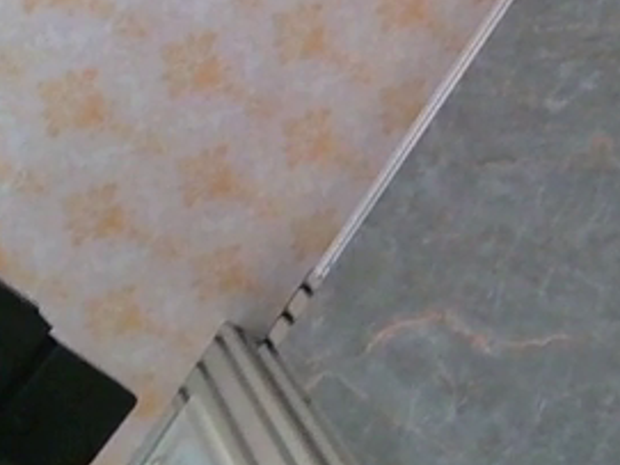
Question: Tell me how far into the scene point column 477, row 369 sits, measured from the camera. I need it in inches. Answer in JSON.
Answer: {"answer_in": 22.3}

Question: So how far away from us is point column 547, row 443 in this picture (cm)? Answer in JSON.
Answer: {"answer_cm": 49.9}

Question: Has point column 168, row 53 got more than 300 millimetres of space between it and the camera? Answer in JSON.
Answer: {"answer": true}

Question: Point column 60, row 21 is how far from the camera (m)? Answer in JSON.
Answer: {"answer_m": 0.667}

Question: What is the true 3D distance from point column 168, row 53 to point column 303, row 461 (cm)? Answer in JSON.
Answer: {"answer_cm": 32.6}

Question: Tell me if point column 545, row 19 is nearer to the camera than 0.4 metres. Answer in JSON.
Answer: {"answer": false}

